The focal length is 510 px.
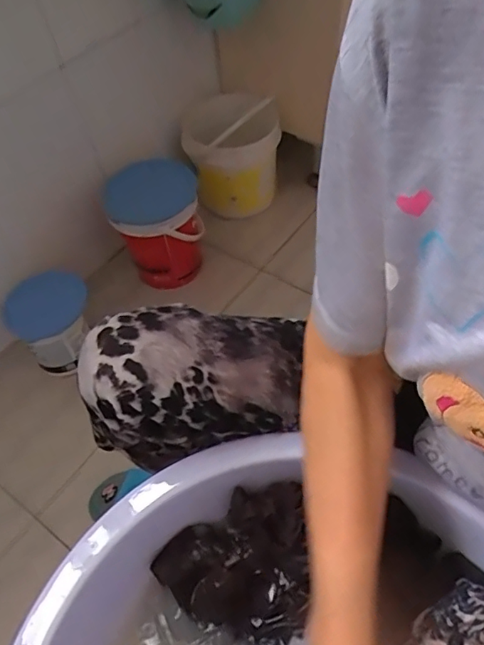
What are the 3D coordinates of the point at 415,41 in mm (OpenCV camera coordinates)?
(70, -113, 206)

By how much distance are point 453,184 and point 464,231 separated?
2.2 cm

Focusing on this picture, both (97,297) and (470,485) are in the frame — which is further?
(97,297)

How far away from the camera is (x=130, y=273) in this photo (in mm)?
1182

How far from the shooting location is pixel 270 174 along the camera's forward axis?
1129 mm

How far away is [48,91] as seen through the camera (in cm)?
82.6

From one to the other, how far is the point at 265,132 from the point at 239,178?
0.116 m

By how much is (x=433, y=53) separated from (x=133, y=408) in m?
0.315

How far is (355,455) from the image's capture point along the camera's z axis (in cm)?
35.2

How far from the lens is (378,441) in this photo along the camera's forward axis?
0.364 metres

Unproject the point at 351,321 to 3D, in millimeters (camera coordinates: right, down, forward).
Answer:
(70, -1, 331)

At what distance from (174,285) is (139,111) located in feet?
1.433

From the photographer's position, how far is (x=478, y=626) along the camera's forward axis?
14.42 inches

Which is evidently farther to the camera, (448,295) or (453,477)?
(453,477)

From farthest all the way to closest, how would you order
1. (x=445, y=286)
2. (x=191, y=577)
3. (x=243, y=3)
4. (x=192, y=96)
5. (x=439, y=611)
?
(x=192, y=96), (x=243, y=3), (x=191, y=577), (x=439, y=611), (x=445, y=286)

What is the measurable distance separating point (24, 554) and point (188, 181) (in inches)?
30.12

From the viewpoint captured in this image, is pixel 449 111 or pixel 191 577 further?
pixel 191 577

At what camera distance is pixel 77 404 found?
3.114ft

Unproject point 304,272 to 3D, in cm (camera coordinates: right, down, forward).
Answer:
(12.8, -10.3, 105.9)

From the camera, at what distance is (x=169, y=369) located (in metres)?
0.407

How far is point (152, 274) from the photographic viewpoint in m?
1.024

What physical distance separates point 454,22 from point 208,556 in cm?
43.3

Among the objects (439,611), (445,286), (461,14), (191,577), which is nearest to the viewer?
(461,14)
